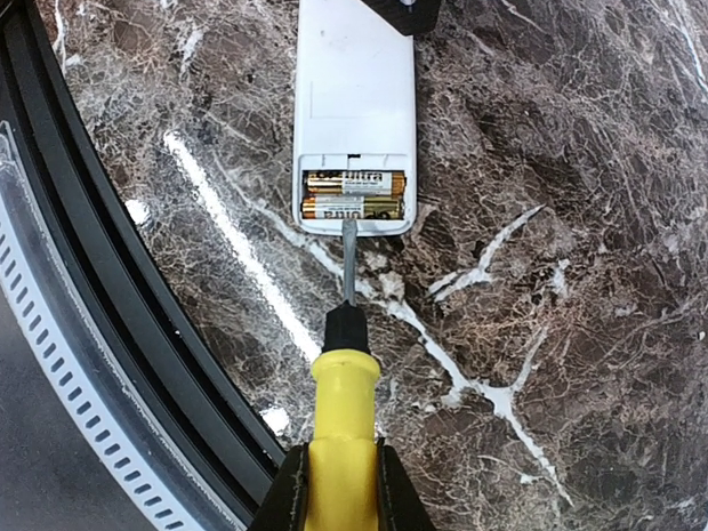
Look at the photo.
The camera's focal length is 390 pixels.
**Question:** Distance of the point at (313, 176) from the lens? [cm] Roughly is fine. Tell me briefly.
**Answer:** Roughly 17 cm.

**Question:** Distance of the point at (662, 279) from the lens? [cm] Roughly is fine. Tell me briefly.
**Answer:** Roughly 17 cm.

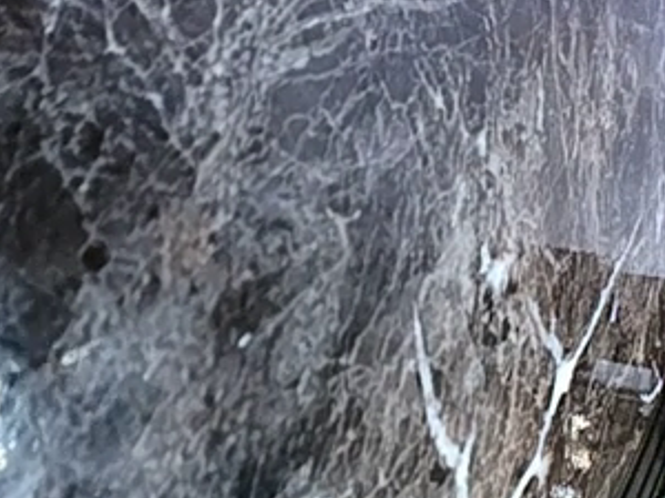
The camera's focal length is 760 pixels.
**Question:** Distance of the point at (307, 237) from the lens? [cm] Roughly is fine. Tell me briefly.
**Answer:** Roughly 11 cm.

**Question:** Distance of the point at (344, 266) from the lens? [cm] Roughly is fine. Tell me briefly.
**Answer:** Roughly 12 cm.

